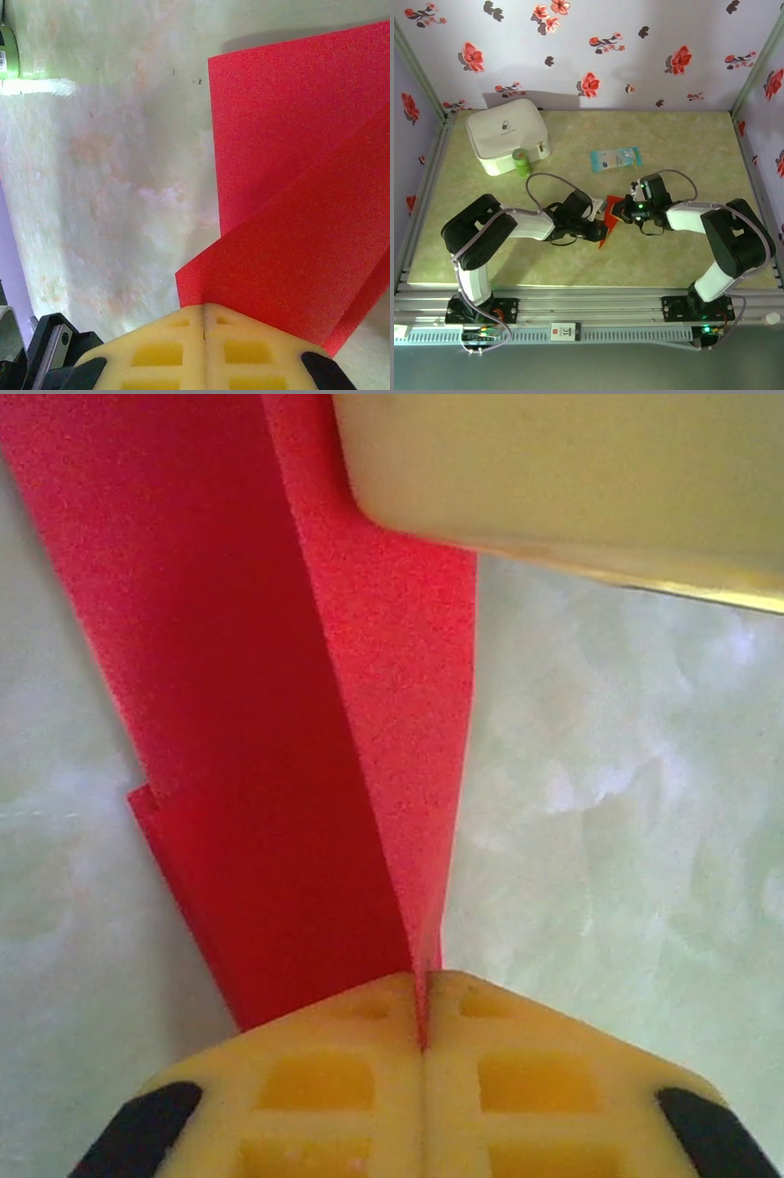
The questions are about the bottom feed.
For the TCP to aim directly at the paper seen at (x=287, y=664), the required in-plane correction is 1.5 cm left and 4.1 cm up.
